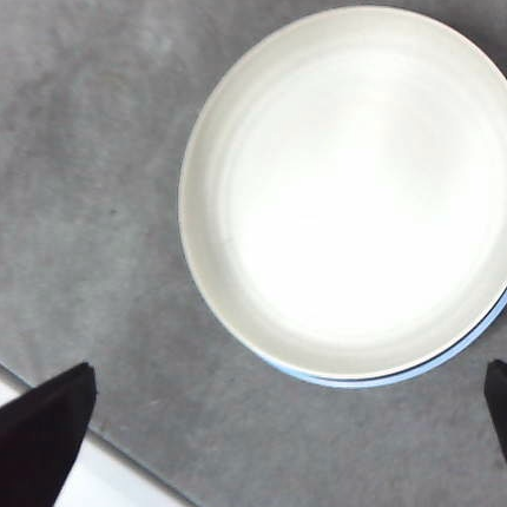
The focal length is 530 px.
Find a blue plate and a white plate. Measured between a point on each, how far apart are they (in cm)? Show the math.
Blue plate: pixel (399, 377), depth: about 27.3 cm
White plate: pixel (357, 188), depth: about 31.9 cm
Difference in the image plane: about 10.4 cm
Depth difference = 31.9 - 27.3 = 4.6 cm
Distance = sqrt(difference in the image plane^2 + depth difference^2) = sqrt(10.4^2 + 4.6^2) = 11.4 cm
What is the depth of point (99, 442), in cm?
38.8
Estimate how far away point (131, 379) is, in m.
0.381
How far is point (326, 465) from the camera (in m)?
0.309
